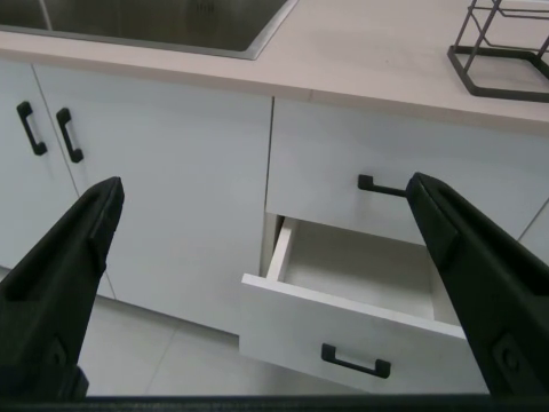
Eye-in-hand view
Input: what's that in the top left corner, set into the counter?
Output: it looks like a metal sink.
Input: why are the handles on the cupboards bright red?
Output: they aren't red, the handles are black.
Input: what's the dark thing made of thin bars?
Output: it's a wire frame or rack, standing on the counter.
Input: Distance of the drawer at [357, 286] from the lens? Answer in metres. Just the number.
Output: 0.753
